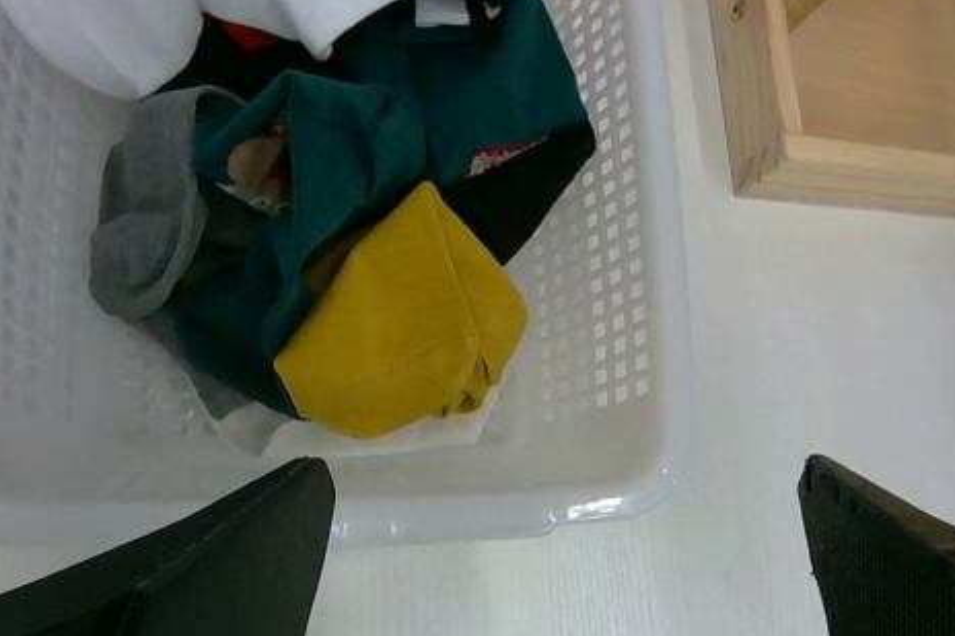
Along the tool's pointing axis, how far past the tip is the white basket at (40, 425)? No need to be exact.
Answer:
Something like 9 centimetres.
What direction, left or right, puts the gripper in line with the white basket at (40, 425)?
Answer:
Should be left.
